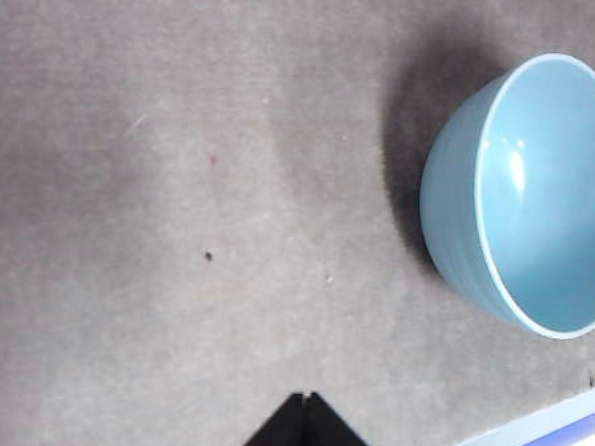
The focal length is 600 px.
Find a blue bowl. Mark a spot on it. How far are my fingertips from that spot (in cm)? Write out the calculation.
Where the fingertips would meet: pixel (308, 436), depth ≈ 12.3 cm
Blue bowl: pixel (531, 184), depth ≈ 32.2 cm
Ahead = object depth − fingertip depth = 32.2 − 12.3 = 19.9 cm
Right of the fingertips ≈ 12.0 cm
Down from the fingertips ≈ -8.7 cm
Distance = √(ahead² + right² + down²) = √(19.9² + 12.0² + (-8.7)²) = 24.8 cm
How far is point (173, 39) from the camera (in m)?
0.217
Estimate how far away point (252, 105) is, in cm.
23.5
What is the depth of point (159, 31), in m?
0.213
